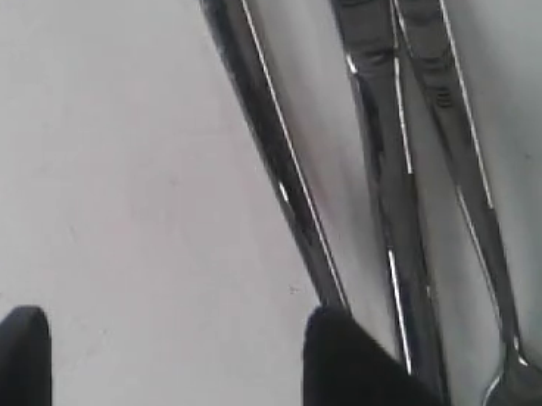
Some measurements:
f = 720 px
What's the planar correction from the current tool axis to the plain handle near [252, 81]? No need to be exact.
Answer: 0.02 m right, 0.03 m up
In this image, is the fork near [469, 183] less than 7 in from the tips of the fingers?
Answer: yes
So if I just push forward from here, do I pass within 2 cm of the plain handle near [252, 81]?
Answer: no
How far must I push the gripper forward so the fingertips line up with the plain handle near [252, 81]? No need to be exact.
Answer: 0.05 m
